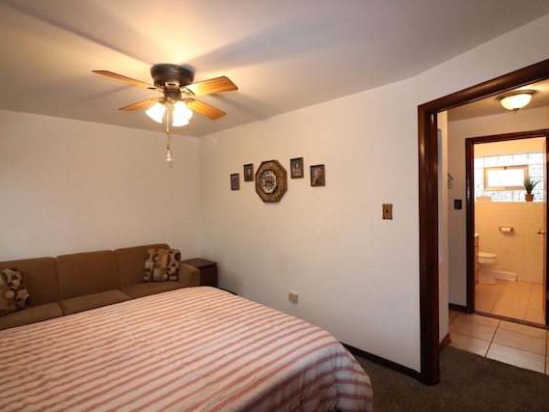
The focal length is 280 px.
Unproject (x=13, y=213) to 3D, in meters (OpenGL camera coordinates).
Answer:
(-2.61, -0.08, -2.77)

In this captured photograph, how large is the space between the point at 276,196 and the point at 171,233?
1.75m

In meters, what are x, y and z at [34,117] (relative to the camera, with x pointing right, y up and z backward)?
(-2.47, 0.91, -2.86)

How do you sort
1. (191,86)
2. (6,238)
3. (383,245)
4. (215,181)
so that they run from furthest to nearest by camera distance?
(215,181)
(6,238)
(383,245)
(191,86)

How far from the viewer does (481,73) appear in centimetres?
171

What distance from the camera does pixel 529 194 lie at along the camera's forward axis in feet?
14.7

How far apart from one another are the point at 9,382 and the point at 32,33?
173 cm

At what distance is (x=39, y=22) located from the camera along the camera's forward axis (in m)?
1.38

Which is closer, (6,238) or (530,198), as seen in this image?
(6,238)

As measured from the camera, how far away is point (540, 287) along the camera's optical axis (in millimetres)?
4251

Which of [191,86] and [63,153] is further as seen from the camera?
[63,153]

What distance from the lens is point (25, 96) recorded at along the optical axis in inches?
93.5

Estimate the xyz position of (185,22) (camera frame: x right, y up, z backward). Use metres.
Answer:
(-0.45, 0.93, -1.41)

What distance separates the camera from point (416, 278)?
2153 mm

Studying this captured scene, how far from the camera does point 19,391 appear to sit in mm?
1206

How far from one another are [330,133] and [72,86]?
2.16 meters

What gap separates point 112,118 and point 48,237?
4.75 feet

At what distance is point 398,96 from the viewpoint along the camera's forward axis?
2.20 m

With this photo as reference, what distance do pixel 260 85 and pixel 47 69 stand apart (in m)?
1.46

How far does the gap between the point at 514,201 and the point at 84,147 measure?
20.8ft

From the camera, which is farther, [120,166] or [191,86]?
[120,166]

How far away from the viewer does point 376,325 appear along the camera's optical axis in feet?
7.89

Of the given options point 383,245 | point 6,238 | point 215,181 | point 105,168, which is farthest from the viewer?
point 215,181
